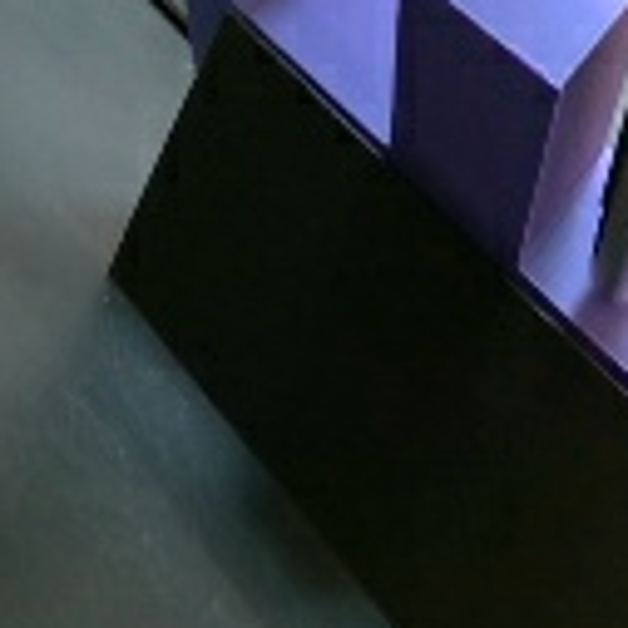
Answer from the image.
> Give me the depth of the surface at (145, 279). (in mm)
163 mm.
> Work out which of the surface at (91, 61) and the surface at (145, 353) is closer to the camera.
The surface at (145, 353).
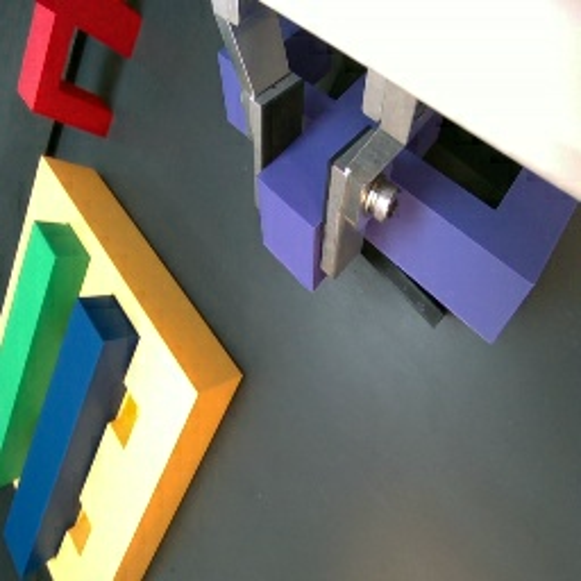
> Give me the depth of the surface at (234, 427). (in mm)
284 mm.
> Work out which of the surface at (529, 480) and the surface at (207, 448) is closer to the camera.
The surface at (529, 480).
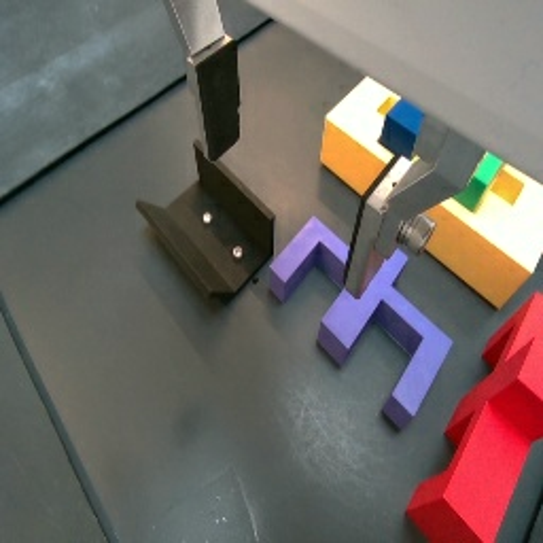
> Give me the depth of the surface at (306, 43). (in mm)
538 mm.
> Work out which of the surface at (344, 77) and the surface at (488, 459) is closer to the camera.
The surface at (488, 459).
